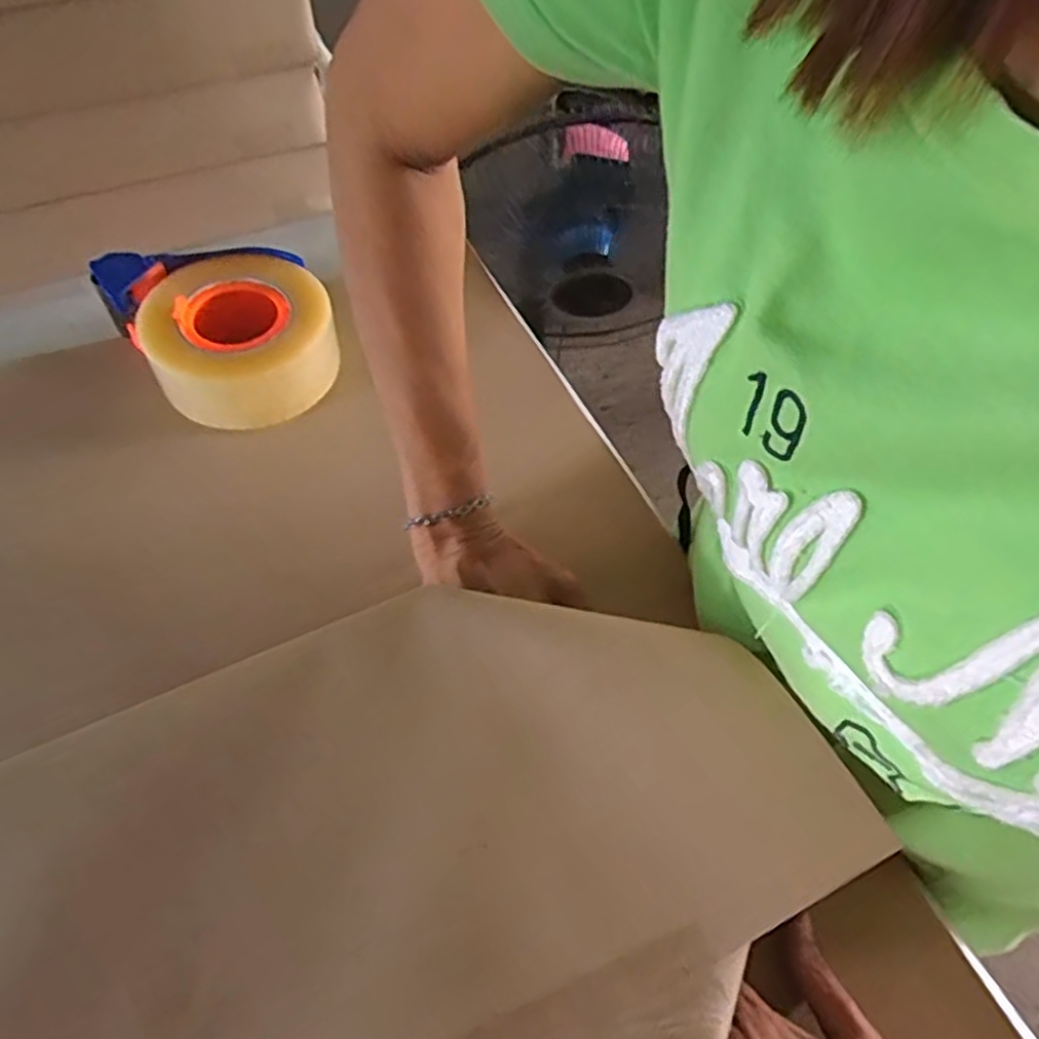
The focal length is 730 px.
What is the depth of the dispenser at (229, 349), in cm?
52.8
